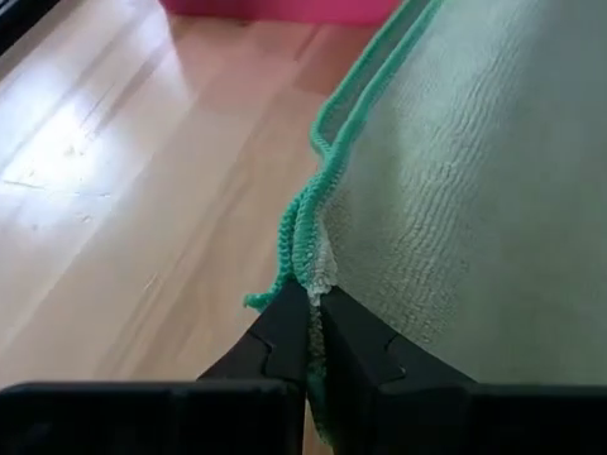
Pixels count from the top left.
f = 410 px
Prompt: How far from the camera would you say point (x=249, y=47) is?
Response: 0.257 m, roughly.

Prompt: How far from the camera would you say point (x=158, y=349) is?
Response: 0.165 m, roughly.

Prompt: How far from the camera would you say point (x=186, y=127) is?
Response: 0.228 m, roughly.

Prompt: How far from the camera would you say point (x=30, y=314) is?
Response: 0.180 m, roughly.

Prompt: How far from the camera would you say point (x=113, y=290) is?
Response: 0.181 m, roughly.

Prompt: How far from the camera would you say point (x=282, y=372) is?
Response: 0.060 m, roughly.

